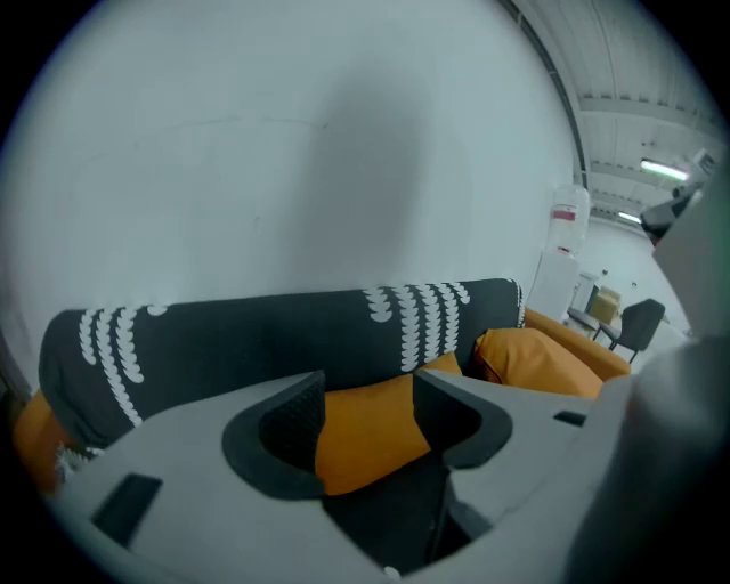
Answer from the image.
<question>Point (257, 278) is how far from the camera?
[1] 0.250 meters
[2] 1.060 meters
[3] 0.655 meters
[4] 0.404 meters</question>
<answer>[1] 0.250 meters</answer>
<question>What's the camera depth reading for point (333, 345)?
[1] 0.145 meters
[2] 0.269 meters</question>
<answer>[2] 0.269 meters</answer>
<question>For this image, determine the depth of point (371, 326).
[1] 0.501 meters
[2] 0.842 meters
[3] 0.298 meters</question>
<answer>[3] 0.298 meters</answer>
<question>From this vantage point, how far off is point (298, 248)?
[1] 0.156 meters
[2] 0.265 meters</question>
<answer>[2] 0.265 meters</answer>
<question>how far between point (333, 345) and point (298, 248)
[1] 0.306 meters
[2] 0.555 meters
[3] 0.168 meters
[4] 1.008 meters</question>
<answer>[3] 0.168 meters</answer>
<question>What distance separates point (351, 325) from the camera?
[1] 0.428 meters
[2] 0.284 meters</question>
<answer>[2] 0.284 meters</answer>
